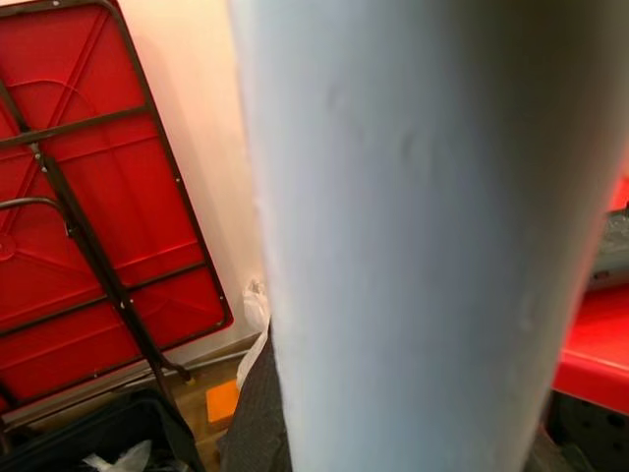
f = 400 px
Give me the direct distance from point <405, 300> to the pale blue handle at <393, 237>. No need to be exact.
Approximately 8 mm.
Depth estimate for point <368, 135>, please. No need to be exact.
Approximately 42 mm.
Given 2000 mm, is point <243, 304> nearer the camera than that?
Yes.
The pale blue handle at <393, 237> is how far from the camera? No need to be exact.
Approximately 45 mm.
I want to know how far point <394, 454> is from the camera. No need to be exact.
Approximately 55 mm.
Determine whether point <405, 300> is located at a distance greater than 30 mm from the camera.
Yes.
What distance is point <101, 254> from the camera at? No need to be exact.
Approximately 840 mm.
